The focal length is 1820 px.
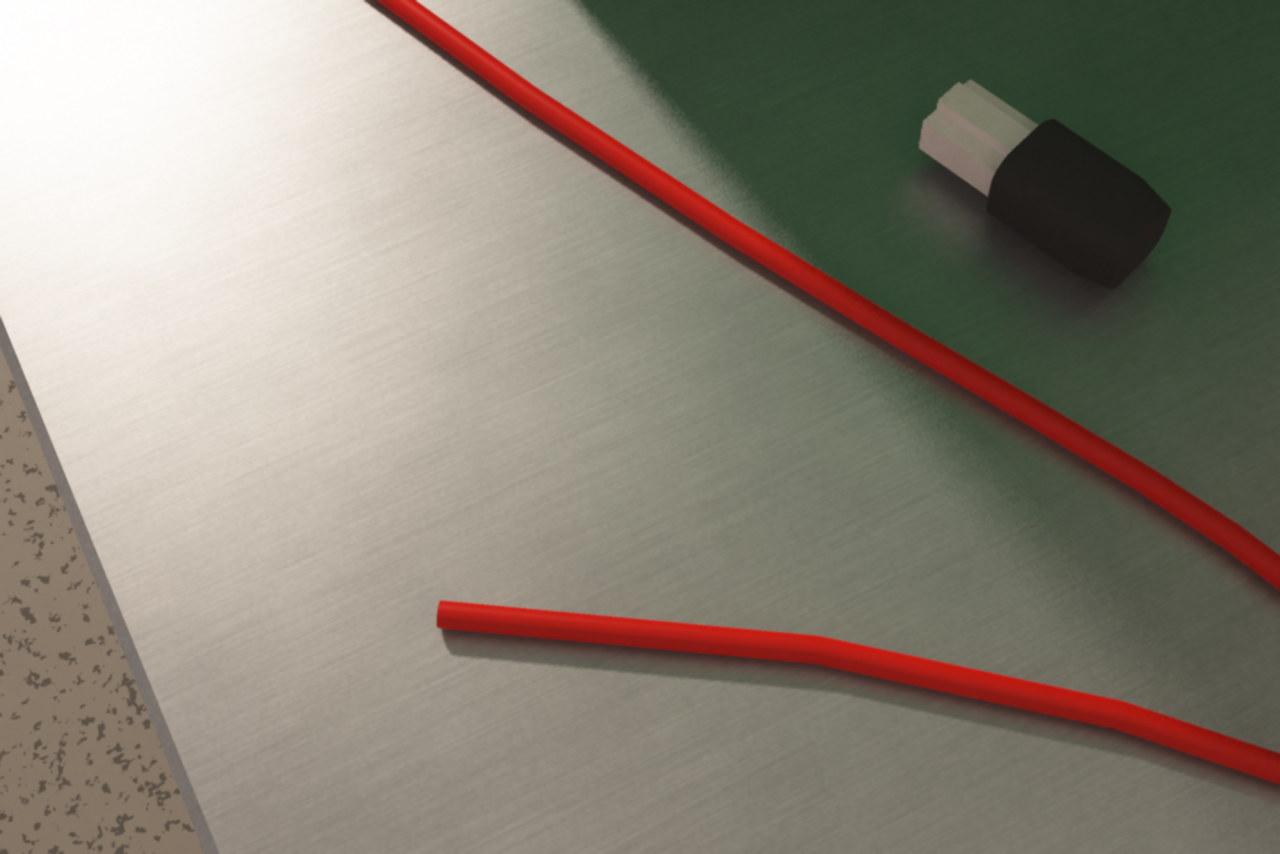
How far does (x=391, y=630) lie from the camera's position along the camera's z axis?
257mm

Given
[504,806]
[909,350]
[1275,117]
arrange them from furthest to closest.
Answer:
1. [1275,117]
2. [909,350]
3. [504,806]

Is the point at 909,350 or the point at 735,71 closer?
the point at 909,350

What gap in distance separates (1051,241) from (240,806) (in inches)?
5.67

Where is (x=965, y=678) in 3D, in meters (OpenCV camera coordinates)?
(0.044, 0.034, 0.246)

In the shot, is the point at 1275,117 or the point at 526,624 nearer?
the point at 526,624

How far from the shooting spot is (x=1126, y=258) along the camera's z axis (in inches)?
10.72

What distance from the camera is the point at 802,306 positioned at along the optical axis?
28.1cm

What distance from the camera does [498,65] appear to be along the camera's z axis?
0.987ft

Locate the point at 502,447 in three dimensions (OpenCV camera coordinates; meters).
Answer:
(-0.020, 0.003, 0.270)

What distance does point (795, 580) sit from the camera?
0.848 feet

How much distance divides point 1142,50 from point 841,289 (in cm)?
7.2

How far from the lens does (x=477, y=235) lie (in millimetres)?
289

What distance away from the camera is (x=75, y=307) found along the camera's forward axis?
285 millimetres

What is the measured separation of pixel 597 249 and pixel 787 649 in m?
0.074

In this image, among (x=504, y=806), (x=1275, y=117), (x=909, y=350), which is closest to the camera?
(x=504, y=806)

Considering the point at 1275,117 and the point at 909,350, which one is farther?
the point at 1275,117

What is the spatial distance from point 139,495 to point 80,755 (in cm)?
86.0

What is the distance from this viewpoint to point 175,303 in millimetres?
284

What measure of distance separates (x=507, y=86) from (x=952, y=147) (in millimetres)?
73

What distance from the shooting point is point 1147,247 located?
0.912ft

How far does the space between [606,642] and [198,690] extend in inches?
2.24

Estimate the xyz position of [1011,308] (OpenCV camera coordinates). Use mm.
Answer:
(57, -18, 280)
